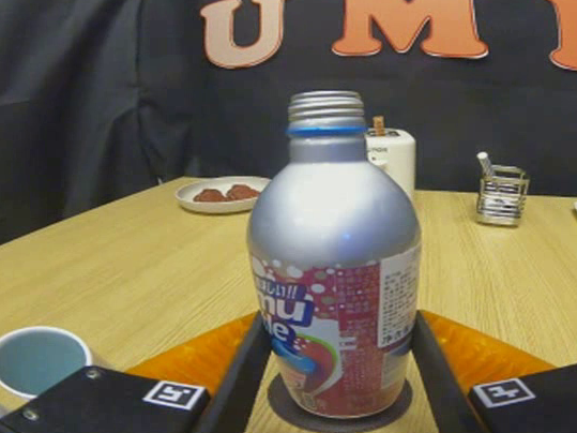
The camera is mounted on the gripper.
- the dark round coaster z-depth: 160 millimeters
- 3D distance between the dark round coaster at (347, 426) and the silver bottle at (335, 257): 150 millimeters
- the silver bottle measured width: 61 millimeters
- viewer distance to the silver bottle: 108 millimeters
